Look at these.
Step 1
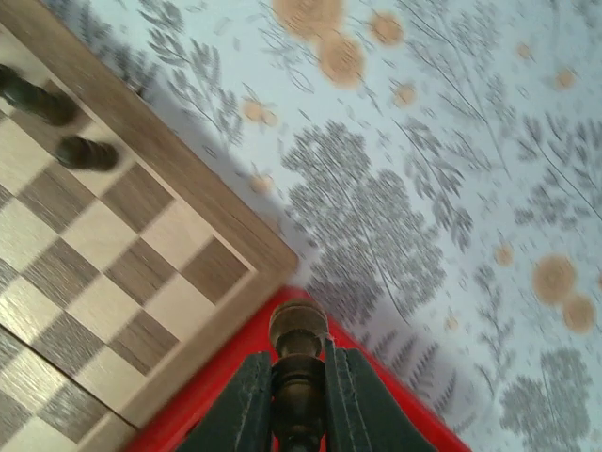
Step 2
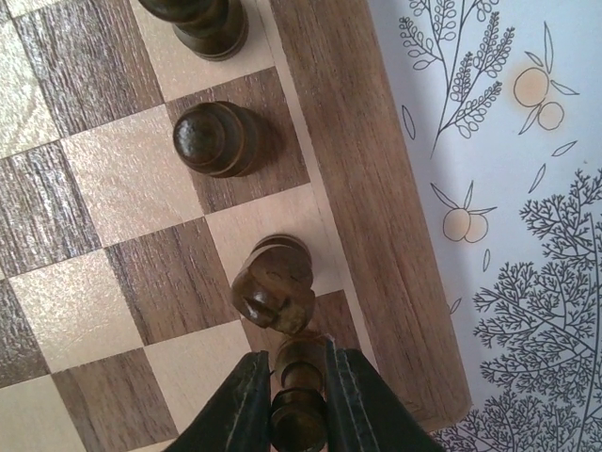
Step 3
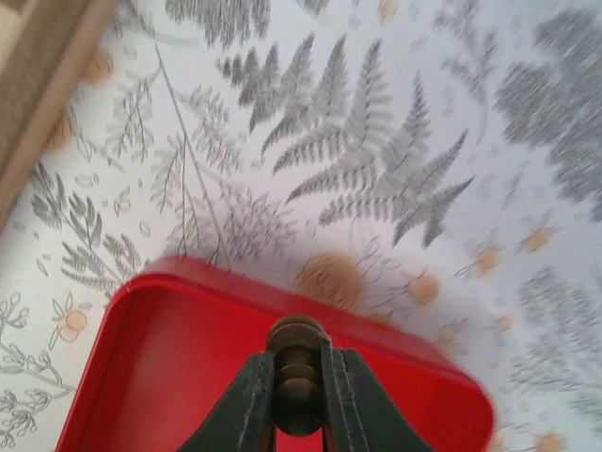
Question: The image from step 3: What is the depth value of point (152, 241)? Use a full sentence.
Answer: Point (152, 241) lies at roughly 216 mm from the camera.

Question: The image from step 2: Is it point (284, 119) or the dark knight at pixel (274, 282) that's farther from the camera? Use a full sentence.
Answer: Depth comparison of point (284, 119) and the dark knight at pixel (274, 282): the farther is point (284, 119).

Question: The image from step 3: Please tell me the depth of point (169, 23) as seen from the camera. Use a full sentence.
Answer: The z-distance from the camera to point (169, 23) is 209 mm.

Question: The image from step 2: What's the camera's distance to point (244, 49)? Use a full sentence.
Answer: Seen from the camera, point (244, 49) lies at a depth of 101 mm.

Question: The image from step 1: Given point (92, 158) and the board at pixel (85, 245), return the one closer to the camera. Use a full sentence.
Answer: Of point (92, 158) and the board at pixel (85, 245), the shallower in depth is point (92, 158).

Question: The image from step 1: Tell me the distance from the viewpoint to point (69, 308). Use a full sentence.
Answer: The distance from the camera to point (69, 308) is 228 mm.

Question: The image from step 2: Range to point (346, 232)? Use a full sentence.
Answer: Seen from the camera, point (346, 232) lies at a depth of 109 mm.

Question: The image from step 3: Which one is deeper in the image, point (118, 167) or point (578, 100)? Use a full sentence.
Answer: Given point (578, 100) and point (118, 167), the farther one from the lens is point (578, 100).

